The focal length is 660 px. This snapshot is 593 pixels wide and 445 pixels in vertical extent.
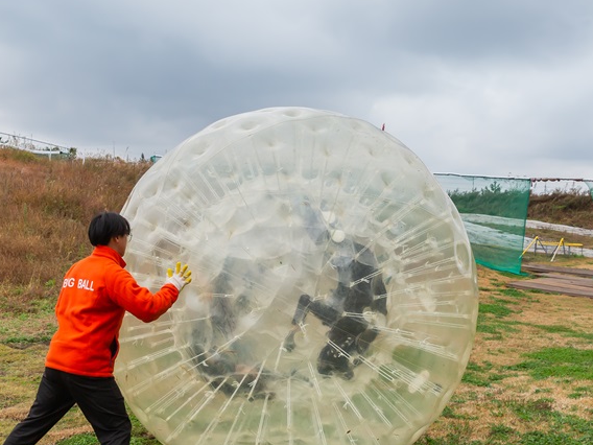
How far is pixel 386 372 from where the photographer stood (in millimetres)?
3875

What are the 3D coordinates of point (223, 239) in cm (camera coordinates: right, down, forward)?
(-42, 10, 385)

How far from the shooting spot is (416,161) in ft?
14.5

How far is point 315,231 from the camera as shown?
12.6 ft

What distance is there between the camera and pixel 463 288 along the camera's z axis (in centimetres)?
414

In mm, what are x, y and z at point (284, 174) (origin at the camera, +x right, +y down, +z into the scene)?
(-72, -282, 3983)

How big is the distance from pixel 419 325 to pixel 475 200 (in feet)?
55.1

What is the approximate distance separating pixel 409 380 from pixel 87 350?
189cm

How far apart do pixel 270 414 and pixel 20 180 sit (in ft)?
44.0

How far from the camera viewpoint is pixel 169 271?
3.88 metres

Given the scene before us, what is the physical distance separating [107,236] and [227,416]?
125 centimetres

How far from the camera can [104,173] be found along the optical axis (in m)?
17.8

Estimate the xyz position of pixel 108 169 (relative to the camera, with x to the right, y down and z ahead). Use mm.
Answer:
(-5199, -1443, 18371)

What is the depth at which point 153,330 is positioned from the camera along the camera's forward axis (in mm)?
3940

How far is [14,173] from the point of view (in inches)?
639

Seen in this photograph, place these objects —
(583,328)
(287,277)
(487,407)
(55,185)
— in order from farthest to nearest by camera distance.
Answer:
(55,185), (583,328), (487,407), (287,277)

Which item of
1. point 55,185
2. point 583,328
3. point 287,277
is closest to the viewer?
point 287,277

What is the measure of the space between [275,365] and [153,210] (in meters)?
1.22

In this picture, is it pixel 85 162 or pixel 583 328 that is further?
pixel 85 162

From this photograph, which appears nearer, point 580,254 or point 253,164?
point 253,164

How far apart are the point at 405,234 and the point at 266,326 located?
39.9 inches

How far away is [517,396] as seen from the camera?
6518 mm
